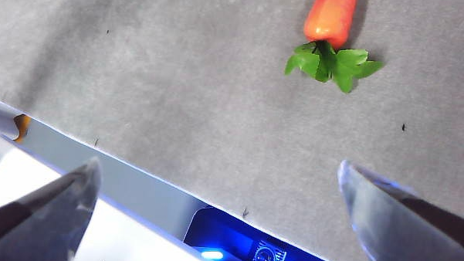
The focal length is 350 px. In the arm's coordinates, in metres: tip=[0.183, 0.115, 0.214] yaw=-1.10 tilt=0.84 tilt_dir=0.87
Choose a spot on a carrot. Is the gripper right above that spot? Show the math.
Carrot: at (327, 25)
Where the gripper would land: (314, 213)
Gap right in the image ≈ 0.035 m
Gap up in the image ≈ 0.159 m
Image right, in the arm's axes = (cos(yaw), sin(yaw)) = (cos(-1.10), sin(-1.10)) = (0.454, -0.891)
Image up, in the arm's axes = (-sin(yaw), cos(yaw)) = (0.891, 0.454)
Move = gap right · image right + gap up · image up = 0.035 · (0.454, -0.891) + 0.159 · (0.891, 0.454) = (0.158, 0.041) m
New position = tip + move = (0.183, 0.115) + (0.158, 0.041) = (0.341, 0.156) m
Length of the move = √(0.158² + 0.041²) = 0.163 m
Lined up (within 0.02 m)? 0.163 ≥ 0.02, so no
